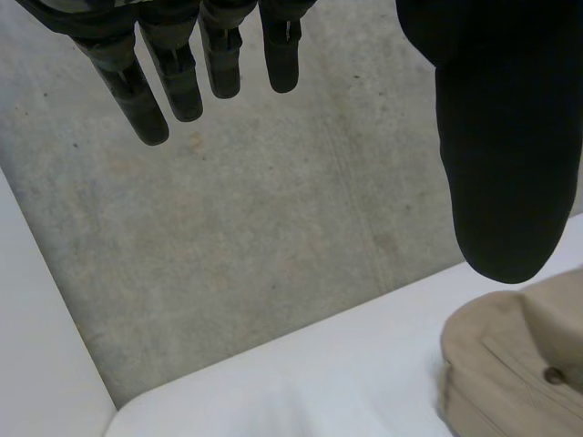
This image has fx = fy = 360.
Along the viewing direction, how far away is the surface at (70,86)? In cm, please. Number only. 60.9
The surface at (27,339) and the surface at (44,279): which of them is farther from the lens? surface at (44,279)
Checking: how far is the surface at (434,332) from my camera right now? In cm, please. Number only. 58.7
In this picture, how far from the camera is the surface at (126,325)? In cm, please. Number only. 67.2
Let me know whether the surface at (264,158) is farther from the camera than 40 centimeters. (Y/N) Y
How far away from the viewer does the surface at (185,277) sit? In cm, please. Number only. 67.8
